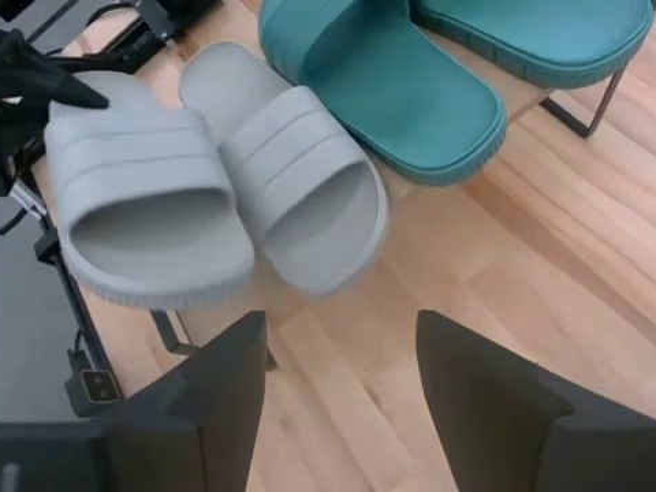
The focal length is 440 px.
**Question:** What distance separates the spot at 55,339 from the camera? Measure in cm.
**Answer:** 163.8 centimetres

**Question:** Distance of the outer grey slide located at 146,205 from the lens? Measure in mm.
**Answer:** 266 millimetres

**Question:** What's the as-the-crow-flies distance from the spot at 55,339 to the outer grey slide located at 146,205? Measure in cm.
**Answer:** 170.5 centimetres

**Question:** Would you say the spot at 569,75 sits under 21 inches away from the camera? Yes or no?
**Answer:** yes

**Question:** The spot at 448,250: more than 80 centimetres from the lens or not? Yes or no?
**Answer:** no

